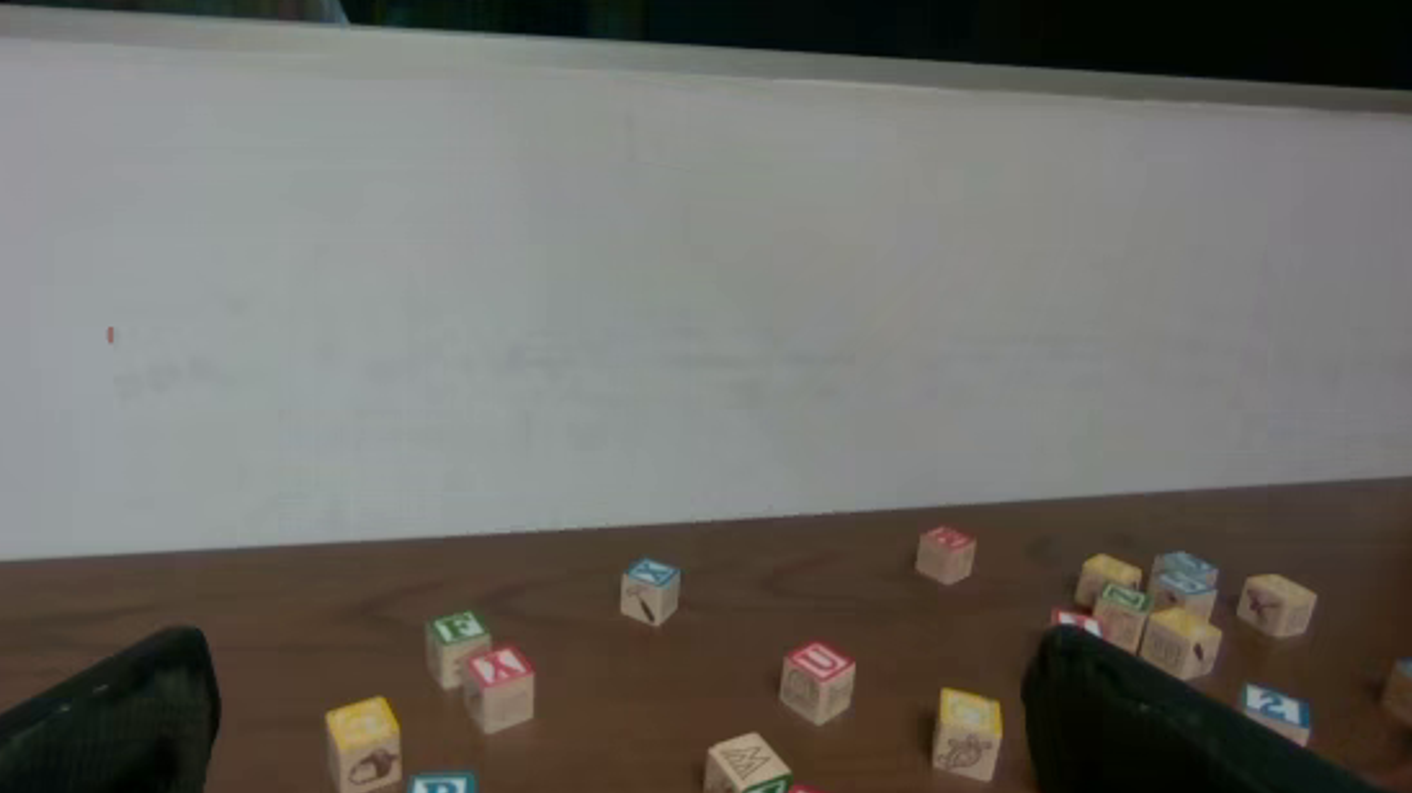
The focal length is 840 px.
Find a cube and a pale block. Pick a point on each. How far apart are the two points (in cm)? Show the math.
Cube: pixel (364, 729), depth ≈ 41.1 cm
Pale block: pixel (1274, 606), depth ≈ 57.5 cm
Difference in the image plane ≈ 58.1 cm
Depth difference = 57.5 - 41.1 = 16.4 cm
Total distance = √(difference in the image plane² + depth difference²) = √(58.1² + 16.4²) = 60.4 cm
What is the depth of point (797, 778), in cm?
43.3
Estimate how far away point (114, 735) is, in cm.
7.8
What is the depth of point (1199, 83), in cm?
71.4
